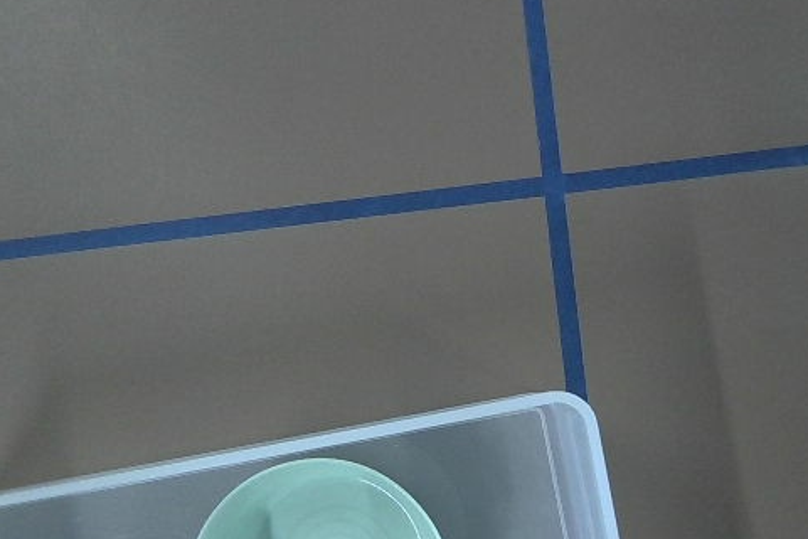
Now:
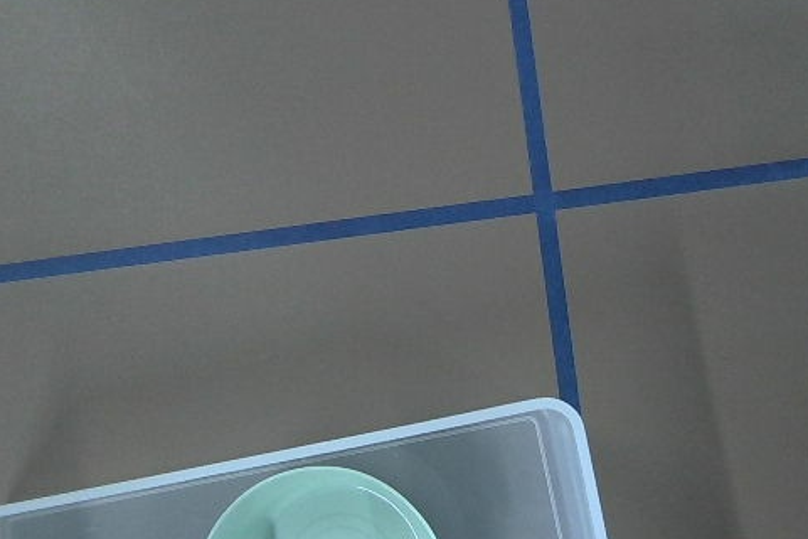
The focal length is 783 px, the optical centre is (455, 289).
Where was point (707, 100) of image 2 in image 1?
[724, 81]
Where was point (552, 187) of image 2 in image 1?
[562, 170]
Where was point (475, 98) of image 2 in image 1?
[482, 76]
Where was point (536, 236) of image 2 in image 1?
[544, 220]
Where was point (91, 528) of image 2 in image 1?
[79, 517]
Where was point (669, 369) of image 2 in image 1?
[679, 360]
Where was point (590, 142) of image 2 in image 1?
[601, 123]
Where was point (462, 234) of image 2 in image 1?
[467, 218]
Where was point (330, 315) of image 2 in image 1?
[329, 300]
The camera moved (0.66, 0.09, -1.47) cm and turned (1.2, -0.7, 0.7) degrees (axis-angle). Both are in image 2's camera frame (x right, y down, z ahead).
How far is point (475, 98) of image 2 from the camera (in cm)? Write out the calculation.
Same point in image 1: (482, 76)
Lens distortion: small
Corrected for the turn = (482, 76) rotated by (-1.2, 0.7, -0.7) degrees = (489, 93)
Parallax in x = 489 − 475 = 14 px
Pixels from centre = 489 − 455 = 34 px
Depth = (focal length × move right − pixels from centre × move ahead) ÷ parallax = (783 × 0.66 − 34 × (-1.47)) ÷ 14 = (516.78 − (-49.98)) ÷ 14 = 566.76 ÷ 14 = 40.5 cm
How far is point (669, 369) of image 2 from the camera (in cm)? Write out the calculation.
Same point in image 1: (679, 360)
Lens distortion: small
Corrected for the turn = (679, 360) rotated by (-1.2, 0.7, -0.7) degrees = (691, 374)
Parallax in x = 691 − 669 = 22 px
Pixels from centre = 691 − 455 = 236 px
Depth = (focal length × move right − pixels from centre × move ahead) ÷ parallax = (783 × 0.66 − 236 × (-1.47)) ÷ 22 = (516.78 − (-346.92)) ÷ 22 = 863.7 ÷ 22 = 39.3 cm
